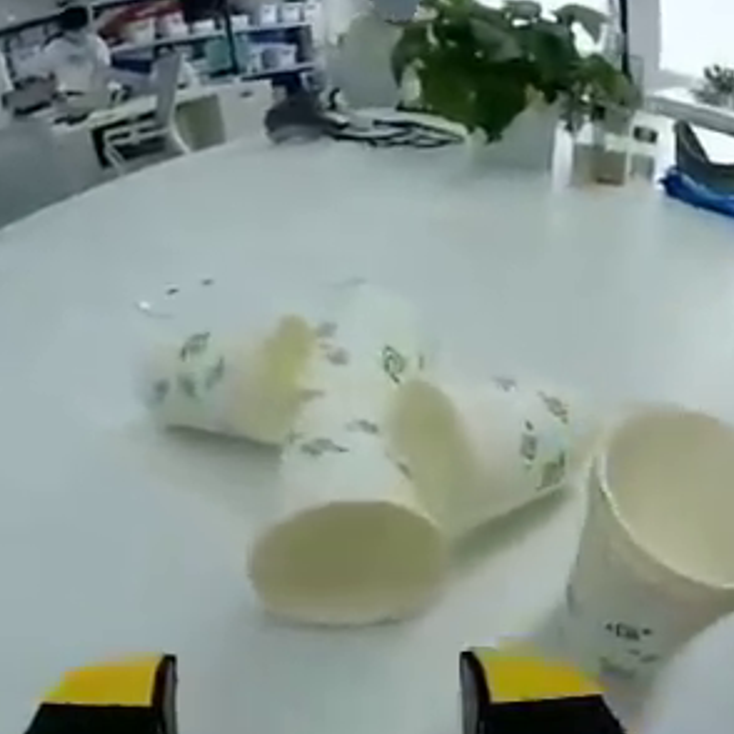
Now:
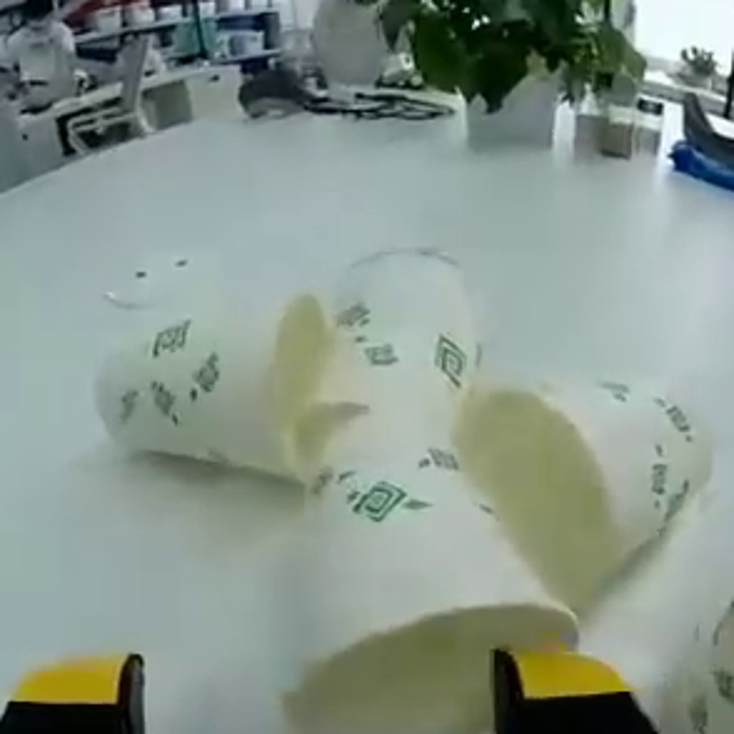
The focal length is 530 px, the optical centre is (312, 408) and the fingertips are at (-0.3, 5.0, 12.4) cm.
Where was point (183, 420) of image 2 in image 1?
[202, 403]
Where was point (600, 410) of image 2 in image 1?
[484, 398]
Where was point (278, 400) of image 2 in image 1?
[267, 389]
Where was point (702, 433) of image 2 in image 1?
[583, 417]
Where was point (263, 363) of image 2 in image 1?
[257, 362]
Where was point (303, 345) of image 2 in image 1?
[287, 350]
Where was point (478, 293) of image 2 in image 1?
[447, 312]
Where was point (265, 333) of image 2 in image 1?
[259, 341]
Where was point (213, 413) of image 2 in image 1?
[223, 398]
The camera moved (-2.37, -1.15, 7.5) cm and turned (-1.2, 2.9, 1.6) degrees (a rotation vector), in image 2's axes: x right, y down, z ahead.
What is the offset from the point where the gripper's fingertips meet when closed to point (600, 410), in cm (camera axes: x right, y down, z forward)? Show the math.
In image 1: (484, 398)
Lens distortion: too large to triangulate
Depth ≈ 13.7 cm
Right of the camera ≈ 8.3 cm
Down from the camera ≈ 0.1 cm
Offset = (right, down, depth) − fingertips = (8.3, 0.1, 13.7) − (-0.3, 5.0, 12.4) = (8.6, -4.9, 1.3) cm
Is that point where the fingertips would close? no
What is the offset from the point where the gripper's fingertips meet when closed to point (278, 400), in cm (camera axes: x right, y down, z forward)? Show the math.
In image 1: (267, 389)
Lens distortion: small
With the camera's turn undone = (267, 389) rotated by (1.2, -2.9, -1.6) degrees = (239, 379)
Disparity in x = 239 − 278 = -39 px
Pixels from centre = 239 − 312 = -73 px
Depth = (focal length × move right − pixels from centre × move ahead) ÷ disparity = (530 × (-2.37) − (-73) × 7.5) ÷ (-39) = (-1256.1 − (-547.5)) ÷ (-39) = -708.6 ÷ (-39) = 18.2 cm
Right of the camera = (x − centre x) × depth ÷ focal length = (278 − 312) × 18.2 ÷ 530 = -1.2 cm
Down from the camera = (y − centre y) × depth ÷ focal length = (400 − 408) × 18.2 ÷ 530 = -0.3 cm
Offset = (right, down, depth) − fingertips = (-1.2, -0.3, 18.2) − (-0.3, 5.0, 12.4) = (-0.9, -5.3, 5.8) cm
Is that point where the fingertips would close? no
